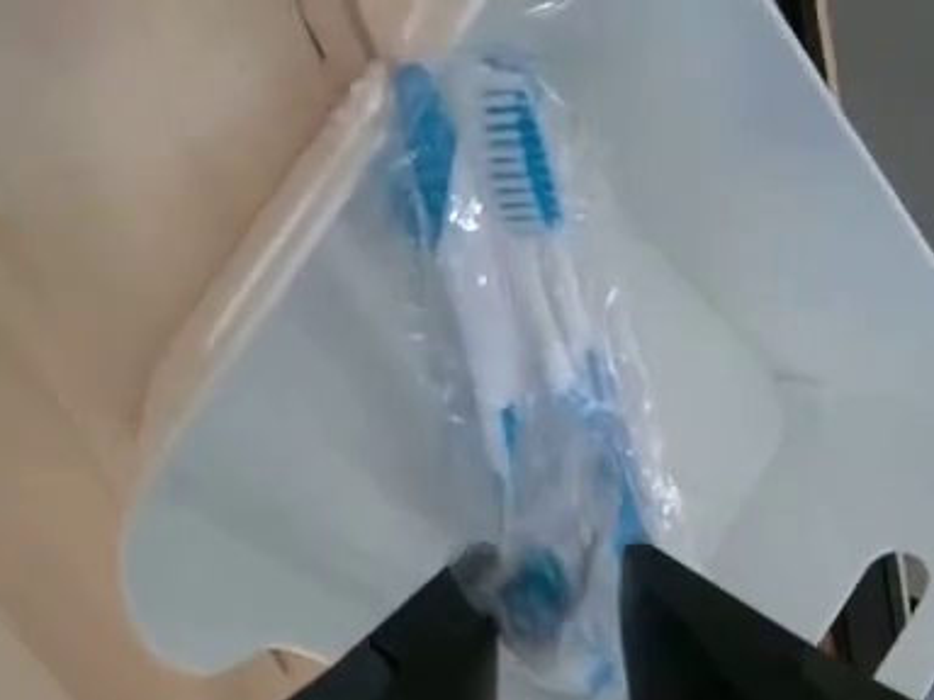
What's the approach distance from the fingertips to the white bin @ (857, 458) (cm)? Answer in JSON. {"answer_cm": 11.1}
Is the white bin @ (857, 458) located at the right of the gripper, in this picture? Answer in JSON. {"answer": true}
